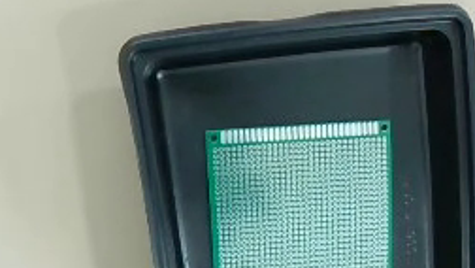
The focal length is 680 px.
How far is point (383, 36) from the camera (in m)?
0.255
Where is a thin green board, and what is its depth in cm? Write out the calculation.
Position in the image: (298, 191)
Endpoints: (213, 261), (392, 250)
Apparent size = √((392 − 213)² + (261 − 250)²) = 179 px
Real size ≈ 8.0 cm
Depth = focal length × real size ÷ apparent size = 680 × 8.0 ÷ 179 = 30.4 cm
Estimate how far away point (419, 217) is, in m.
0.288
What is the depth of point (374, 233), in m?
0.289
